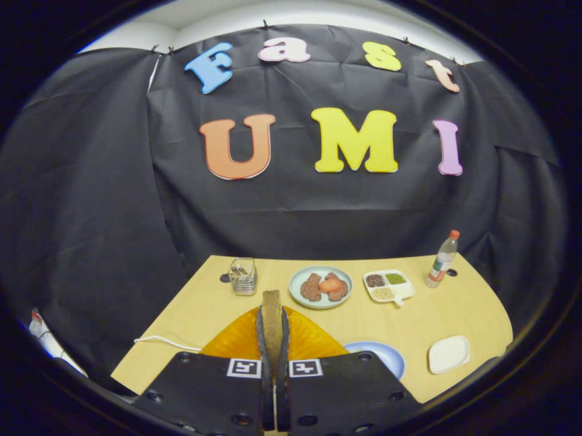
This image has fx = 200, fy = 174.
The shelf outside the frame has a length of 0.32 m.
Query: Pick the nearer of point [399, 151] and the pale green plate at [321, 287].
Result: the pale green plate at [321, 287]
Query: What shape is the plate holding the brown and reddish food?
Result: The plate is round.
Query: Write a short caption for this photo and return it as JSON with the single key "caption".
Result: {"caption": "A gripper over a wooden table with food and dishes, in front of a black curtain with colorful letters"}
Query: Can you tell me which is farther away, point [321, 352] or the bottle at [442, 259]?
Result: the bottle at [442, 259]
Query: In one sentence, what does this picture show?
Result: A fisheye view shows a black gripper in front of a light wooden table holding plates of food and a bottle, with colorful letters hanging on a black curtain behind.
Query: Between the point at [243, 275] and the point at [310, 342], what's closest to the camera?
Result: the point at [310, 342]
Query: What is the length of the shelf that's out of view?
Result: 0.32 m
